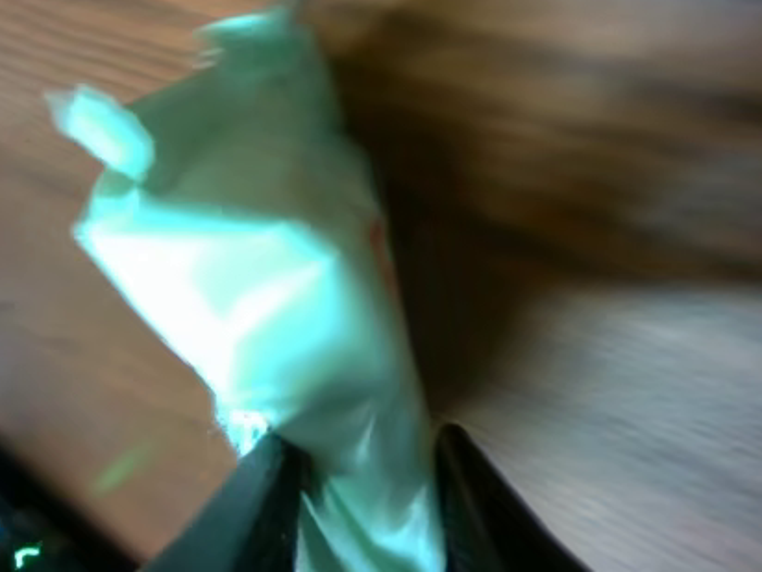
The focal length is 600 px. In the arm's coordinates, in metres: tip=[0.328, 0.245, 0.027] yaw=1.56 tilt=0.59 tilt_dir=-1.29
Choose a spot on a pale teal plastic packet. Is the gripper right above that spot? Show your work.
Pale teal plastic packet: pixel (232, 232)
Going straight down, the gripper lands at: (362, 456)
Offset right in the image ≈ -0.020 m
Offset up in the image ≈ 0.037 m
Image right, in the arm's axes = (cos(yaw), sin(yaw)) = (cos(1.56), sin(1.56)) = (0.011, 1.000)
Image up, in the arm's axes = (-sin(yaw), cos(yaw)) = (-1.000, 0.011)
Move = offset right × image right + offset up × image up = -0.020 × (0.011, 1.000) + 0.037 × (-1.000, 0.011) = (-0.037, -0.020) m
New position = tip + move = (0.328, 0.245) + (-0.037, -0.020) = (0.291, 0.225) m
Distance to move = √((-0.037)² + (-0.020)²) = 0.042 m
Lined up (within 0.02 m)? 0.042 ≥ 0.02, so no
